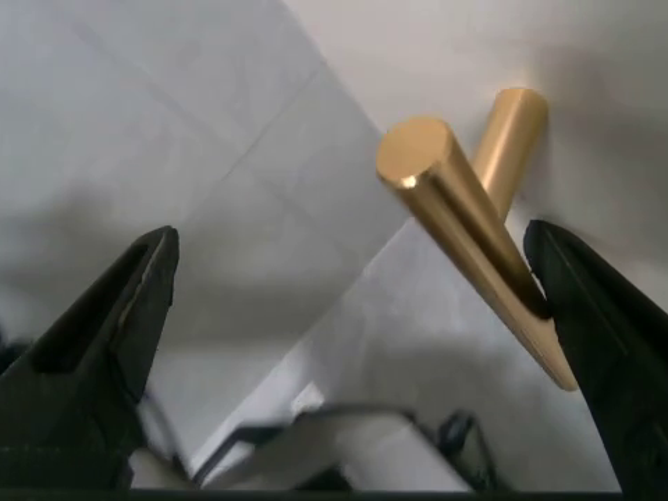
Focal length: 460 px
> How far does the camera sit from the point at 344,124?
74.3 cm
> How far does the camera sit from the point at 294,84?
64.6 cm
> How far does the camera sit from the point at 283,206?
79.5 cm
